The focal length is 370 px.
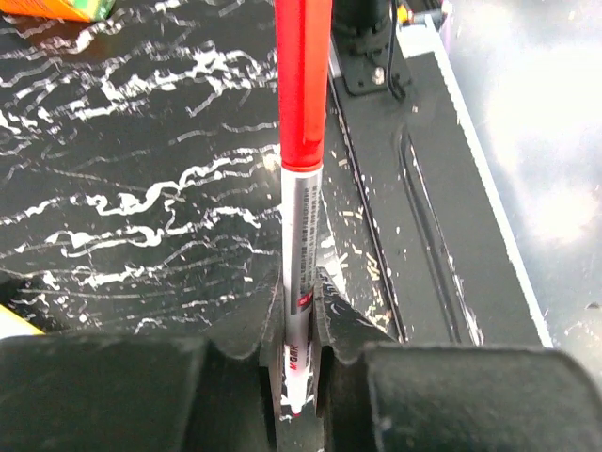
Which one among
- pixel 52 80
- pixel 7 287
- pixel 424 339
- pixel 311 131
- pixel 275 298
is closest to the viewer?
pixel 311 131

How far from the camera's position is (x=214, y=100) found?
1.342 feet

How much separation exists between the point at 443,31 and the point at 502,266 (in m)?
0.273

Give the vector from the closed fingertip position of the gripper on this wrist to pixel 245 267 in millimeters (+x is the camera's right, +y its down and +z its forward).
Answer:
(-55, 19, 213)

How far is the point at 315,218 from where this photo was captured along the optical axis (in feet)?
0.340

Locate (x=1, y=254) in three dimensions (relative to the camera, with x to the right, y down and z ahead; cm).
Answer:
(-31.0, 2.6, 37.4)

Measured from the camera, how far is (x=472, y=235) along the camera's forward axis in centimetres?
36.0

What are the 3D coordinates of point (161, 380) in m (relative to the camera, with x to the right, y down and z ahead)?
(-0.014, 0.015, 0.037)

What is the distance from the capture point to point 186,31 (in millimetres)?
433

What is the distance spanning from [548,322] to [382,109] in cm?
26.5

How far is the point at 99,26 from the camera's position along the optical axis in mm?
438

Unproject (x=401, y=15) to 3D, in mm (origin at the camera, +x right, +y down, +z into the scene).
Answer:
(116, -252, 428)

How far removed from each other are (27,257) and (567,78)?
605mm

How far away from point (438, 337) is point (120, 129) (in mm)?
395

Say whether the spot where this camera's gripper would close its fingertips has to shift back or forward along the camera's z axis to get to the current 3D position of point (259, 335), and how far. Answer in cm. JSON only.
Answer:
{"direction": "back", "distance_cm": 6.3}

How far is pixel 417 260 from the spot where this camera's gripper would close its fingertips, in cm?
23.7

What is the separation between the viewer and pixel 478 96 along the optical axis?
0.396 meters

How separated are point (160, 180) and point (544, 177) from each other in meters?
0.399

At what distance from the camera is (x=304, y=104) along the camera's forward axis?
82 mm

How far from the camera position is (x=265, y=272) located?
0.361m

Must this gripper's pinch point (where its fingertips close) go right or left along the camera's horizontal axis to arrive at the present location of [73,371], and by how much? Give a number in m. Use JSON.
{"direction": "left", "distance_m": 0.018}

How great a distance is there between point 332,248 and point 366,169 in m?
0.091

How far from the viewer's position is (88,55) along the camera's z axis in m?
0.429

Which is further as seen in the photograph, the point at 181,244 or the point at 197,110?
the point at 197,110

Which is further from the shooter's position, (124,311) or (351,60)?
(351,60)

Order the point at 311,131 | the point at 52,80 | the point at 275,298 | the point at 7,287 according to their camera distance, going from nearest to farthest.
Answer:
the point at 311,131 < the point at 275,298 < the point at 7,287 < the point at 52,80
